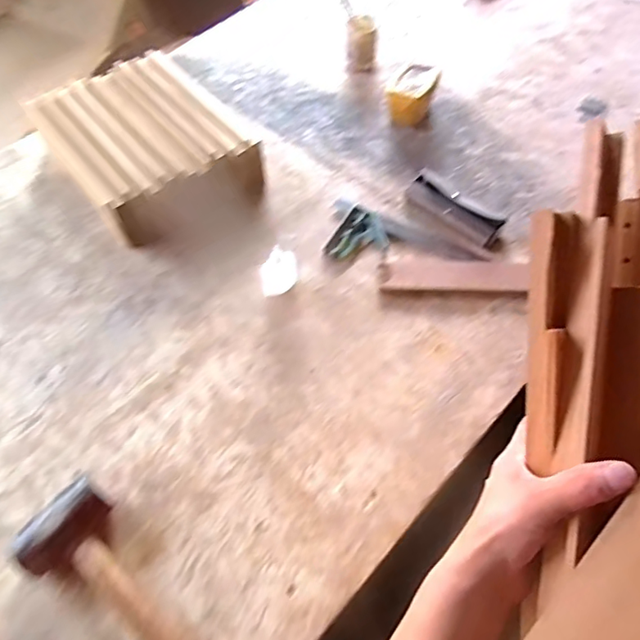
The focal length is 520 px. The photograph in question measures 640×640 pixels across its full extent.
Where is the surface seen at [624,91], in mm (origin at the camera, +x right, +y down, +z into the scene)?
(601, -452, 1025)

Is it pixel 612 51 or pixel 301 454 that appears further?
pixel 612 51

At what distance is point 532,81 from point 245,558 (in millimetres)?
1004

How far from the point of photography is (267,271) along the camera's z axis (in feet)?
2.34

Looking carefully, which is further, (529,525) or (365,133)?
(365,133)

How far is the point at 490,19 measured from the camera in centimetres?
113.3

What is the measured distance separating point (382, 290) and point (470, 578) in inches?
17.97

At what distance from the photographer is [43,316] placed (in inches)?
30.02

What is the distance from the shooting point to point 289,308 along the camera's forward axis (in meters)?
0.75

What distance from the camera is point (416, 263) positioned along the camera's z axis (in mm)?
764

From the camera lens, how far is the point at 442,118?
3.184 feet

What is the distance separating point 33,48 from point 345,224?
1741 mm

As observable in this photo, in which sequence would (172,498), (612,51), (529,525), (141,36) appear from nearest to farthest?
1. (529,525)
2. (172,498)
3. (612,51)
4. (141,36)

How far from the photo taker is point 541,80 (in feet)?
3.38

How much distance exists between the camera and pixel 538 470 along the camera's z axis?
37.5 centimetres

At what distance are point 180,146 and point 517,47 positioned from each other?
0.75 metres

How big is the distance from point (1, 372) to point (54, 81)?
155.3 centimetres

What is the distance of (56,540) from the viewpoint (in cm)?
55.7

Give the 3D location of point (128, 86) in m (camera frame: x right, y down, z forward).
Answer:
(-0.327, -0.398, 0.882)

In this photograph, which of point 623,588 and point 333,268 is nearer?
point 623,588

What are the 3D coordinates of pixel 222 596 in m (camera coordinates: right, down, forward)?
(-0.107, 0.302, 0.566)

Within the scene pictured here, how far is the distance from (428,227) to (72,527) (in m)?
0.63

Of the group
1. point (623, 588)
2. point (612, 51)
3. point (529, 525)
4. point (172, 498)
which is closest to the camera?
point (623, 588)
